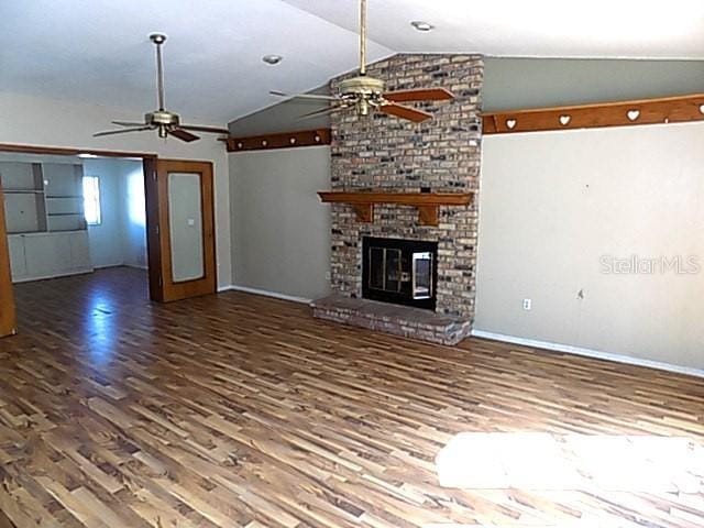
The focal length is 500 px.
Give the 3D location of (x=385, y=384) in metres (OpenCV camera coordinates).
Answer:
(0.28, 1.02, 4.26)

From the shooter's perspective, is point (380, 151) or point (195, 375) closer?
point (195, 375)

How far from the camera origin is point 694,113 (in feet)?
13.9

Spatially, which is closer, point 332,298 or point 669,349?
point 669,349

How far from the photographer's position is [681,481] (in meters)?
2.83

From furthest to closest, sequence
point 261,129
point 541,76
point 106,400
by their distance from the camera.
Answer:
point 261,129 > point 541,76 > point 106,400

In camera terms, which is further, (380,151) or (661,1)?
(380,151)

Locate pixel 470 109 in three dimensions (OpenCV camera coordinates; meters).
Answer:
(1.25, -1.64, 5.35)

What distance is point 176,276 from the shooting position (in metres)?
7.38

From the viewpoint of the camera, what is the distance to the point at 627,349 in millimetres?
4781

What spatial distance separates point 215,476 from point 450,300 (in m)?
3.52

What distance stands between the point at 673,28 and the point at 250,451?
13.1 ft

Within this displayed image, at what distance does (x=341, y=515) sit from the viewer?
255cm

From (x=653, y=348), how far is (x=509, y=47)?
10.2ft

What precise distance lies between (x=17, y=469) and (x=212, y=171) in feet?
17.8

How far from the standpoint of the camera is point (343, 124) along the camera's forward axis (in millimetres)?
6363

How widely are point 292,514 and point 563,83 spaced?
4.45 meters

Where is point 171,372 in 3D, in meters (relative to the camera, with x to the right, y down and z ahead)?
(-1.62, 0.97, 4.52)

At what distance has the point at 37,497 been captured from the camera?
2.67 meters

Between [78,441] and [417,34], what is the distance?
4.35 metres

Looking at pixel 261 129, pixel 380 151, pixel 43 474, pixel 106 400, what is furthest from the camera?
pixel 261 129

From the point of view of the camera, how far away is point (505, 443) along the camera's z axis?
3252mm

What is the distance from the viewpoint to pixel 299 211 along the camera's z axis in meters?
7.07
